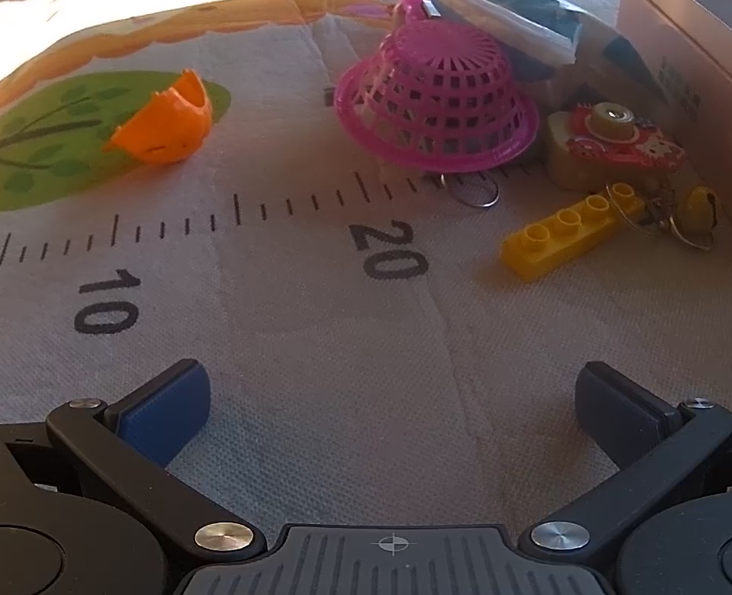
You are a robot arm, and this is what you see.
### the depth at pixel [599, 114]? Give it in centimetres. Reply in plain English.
The camera is separated from pixel [599, 114] by 21.1 centimetres.

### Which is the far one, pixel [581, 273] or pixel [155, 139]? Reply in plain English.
Checking pixel [581, 273] against pixel [155, 139], the farther from the camera turns out to be pixel [155, 139].

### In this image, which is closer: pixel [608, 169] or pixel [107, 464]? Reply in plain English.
Between pixel [608, 169] and pixel [107, 464], the one closer to the camera is pixel [107, 464].

